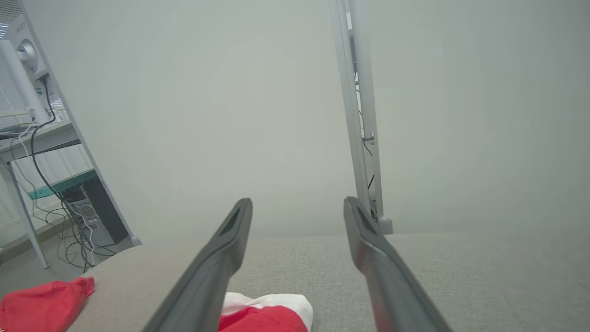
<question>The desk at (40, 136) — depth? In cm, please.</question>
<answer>93.6 cm.</answer>
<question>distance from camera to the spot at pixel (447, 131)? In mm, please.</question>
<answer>563 mm.</answer>
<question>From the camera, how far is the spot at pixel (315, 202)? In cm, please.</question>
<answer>73.0 cm.</answer>
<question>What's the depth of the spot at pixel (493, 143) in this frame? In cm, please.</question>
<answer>54.3 cm.</answer>
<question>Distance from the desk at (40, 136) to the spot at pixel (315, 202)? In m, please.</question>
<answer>1.208 m.</answer>
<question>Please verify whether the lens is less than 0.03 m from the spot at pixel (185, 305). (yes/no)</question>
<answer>No.</answer>
